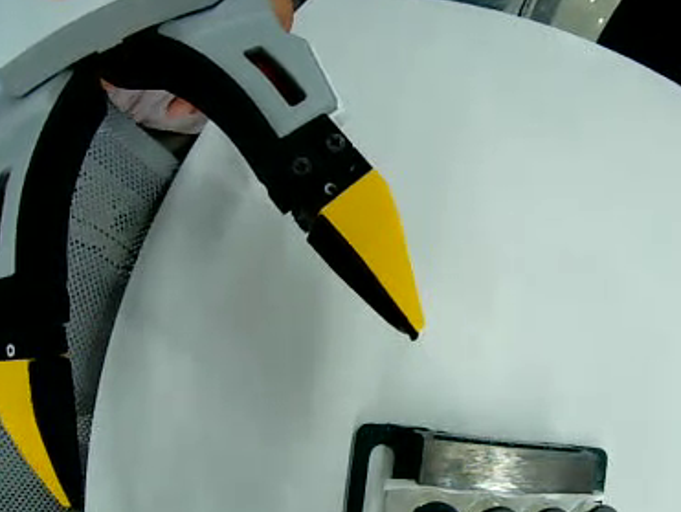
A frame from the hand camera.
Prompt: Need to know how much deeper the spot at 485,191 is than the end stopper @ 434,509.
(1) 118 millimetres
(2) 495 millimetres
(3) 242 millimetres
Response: (1) 118 millimetres

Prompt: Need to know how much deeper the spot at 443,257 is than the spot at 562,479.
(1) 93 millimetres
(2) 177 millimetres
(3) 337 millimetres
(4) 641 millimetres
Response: (1) 93 millimetres

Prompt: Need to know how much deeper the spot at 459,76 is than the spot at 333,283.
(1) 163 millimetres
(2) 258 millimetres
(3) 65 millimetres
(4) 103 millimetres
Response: (3) 65 millimetres

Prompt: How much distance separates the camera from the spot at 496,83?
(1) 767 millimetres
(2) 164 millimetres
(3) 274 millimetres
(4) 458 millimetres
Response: (3) 274 millimetres

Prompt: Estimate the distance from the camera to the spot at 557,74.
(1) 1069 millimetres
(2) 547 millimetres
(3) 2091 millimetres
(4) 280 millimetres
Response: (4) 280 millimetres

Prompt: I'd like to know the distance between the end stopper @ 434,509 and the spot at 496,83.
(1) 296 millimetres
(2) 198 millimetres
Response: (1) 296 millimetres

